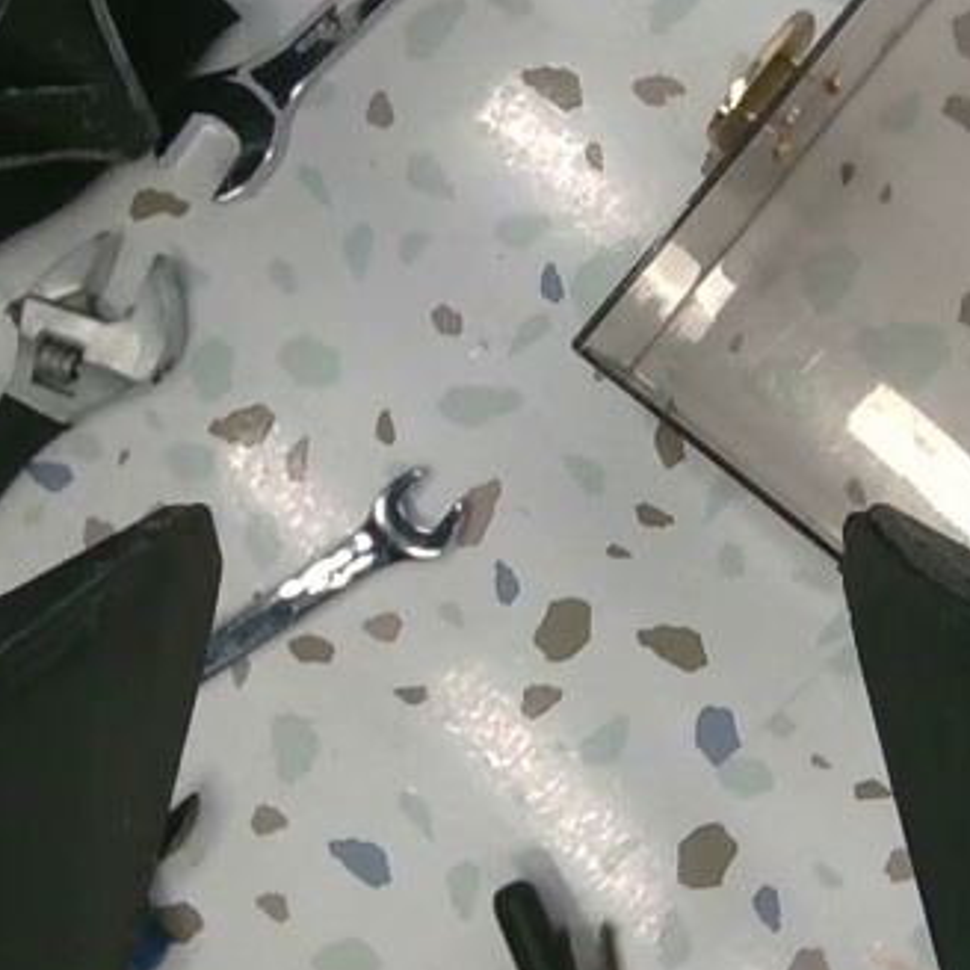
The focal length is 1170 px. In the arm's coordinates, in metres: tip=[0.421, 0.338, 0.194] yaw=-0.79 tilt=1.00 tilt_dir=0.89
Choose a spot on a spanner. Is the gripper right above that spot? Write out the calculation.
Spanner: pixel (252, 102)
Going straight down, the gripper lands at: (640, 527)
Error right in the image ≈ -0.114 m
Error up in the image ≈ 0.127 m
Image right, in the arm's axes = (cos(yaw), sin(yaw)) = (cos(-0.79), sin(-0.79)) = (0.704, -0.710)
Image up, in the arm's axes = (-sin(yaw), cos(yaw)) = (0.710, 0.704)
Move = error right × image right + error up × image up = -0.114 × (0.704, -0.710) + 0.127 × (0.710, 0.704) = (0.010, 0.170) m
Goal = tip + move = (0.421, 0.338) + (0.010, 0.170) = (0.431, 0.508) m
Distance to move = √(0.010² + 0.170²) = 0.170 m
Lined up (within 0.02 m)? 0.170 ≥ 0.02, so no
